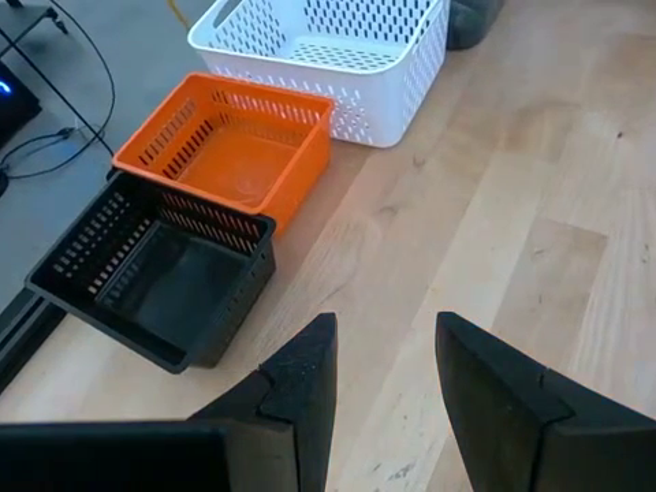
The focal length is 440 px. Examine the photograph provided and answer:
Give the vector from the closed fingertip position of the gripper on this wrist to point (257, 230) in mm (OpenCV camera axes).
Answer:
(-62, -31, 196)

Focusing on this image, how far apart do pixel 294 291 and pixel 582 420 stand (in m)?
0.272

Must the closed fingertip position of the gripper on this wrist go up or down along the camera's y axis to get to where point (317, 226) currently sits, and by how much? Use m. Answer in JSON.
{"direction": "up", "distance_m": 0.036}

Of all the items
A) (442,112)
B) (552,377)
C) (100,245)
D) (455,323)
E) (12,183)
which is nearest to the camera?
(552,377)

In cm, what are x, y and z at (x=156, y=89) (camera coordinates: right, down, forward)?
(-76.3, -69.8, 199.7)

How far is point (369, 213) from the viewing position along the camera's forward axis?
34.3 cm

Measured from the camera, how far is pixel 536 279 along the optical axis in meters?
0.285

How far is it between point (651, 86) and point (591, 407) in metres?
0.392

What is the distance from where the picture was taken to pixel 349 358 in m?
0.286

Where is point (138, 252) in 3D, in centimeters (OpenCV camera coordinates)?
(-15.8, 0.5, 37.4)

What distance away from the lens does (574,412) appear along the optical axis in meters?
0.059

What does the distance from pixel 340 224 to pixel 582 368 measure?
18.9 cm

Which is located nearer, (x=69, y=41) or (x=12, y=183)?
(x=12, y=183)

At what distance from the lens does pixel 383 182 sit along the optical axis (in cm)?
35.6

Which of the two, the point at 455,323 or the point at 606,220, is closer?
the point at 455,323

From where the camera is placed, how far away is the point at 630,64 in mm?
362

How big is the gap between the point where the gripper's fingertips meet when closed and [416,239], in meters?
0.220

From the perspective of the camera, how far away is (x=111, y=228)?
355mm

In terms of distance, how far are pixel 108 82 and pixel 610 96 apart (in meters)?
2.274

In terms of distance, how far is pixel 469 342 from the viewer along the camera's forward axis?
8.6 centimetres

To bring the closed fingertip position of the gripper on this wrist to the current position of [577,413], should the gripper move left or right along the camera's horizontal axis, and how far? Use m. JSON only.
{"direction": "right", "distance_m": 0.020}

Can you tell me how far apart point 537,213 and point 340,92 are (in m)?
0.167

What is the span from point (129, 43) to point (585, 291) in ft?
8.362

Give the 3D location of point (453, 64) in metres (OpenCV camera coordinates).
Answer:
(0.117, -0.170, 0.411)

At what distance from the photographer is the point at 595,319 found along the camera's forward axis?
0.863 ft

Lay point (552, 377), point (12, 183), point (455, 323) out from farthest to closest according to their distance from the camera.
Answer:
1. point (12, 183)
2. point (455, 323)
3. point (552, 377)

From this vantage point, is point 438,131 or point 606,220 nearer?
point 606,220
